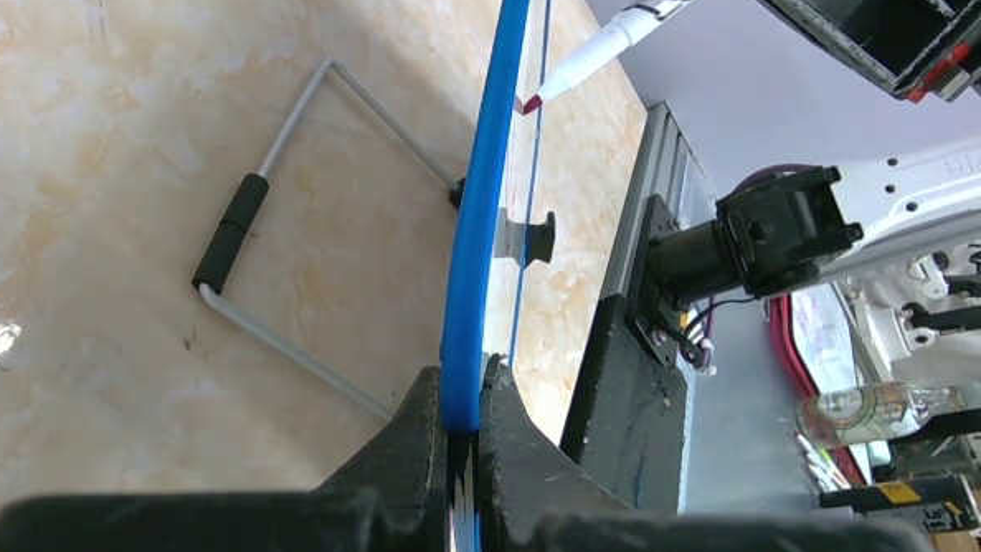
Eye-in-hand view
Operator: Horizontally speaking, is the marker @ <663, 0> right of the tool tip?
Robot: yes
Operator: By how much, and which way, is the black grip @ <215, 265> off to the side of the gripper?
Robot: With respect to the gripper tips, the lateral displacement of the black grip @ <215, 265> is 90 mm to the left.
Operator: How much farther forward along the tool axis is the black grip @ <215, 265> than the fingertips?
Robot: Counting only the direction the gripper points, the black grip @ <215, 265> is ahead of the jaw tips by 76 mm.
Operator: Estimate how much forward motion is left before the fingertips draw even with the marker @ <663, 0>.
Robot: The axial distance from the jaws to the marker @ <663, 0> is 95 mm.
